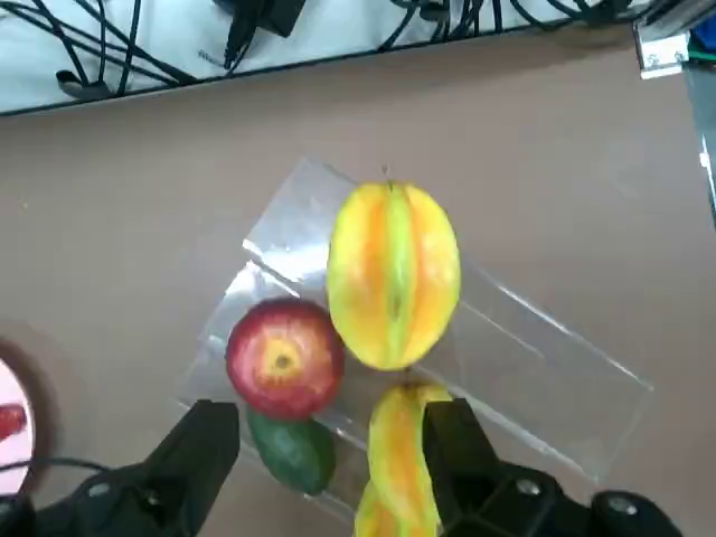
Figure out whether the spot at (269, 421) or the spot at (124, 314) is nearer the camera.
The spot at (269, 421) is the nearer one.
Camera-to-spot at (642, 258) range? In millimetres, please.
I'd say 453 mm.
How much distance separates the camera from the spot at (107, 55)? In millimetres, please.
The spot at (107, 55) sits about 402 mm away.
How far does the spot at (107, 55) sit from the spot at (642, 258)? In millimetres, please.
Roughly 569 mm.
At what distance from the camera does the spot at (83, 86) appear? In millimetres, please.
Its depth is about 396 mm.
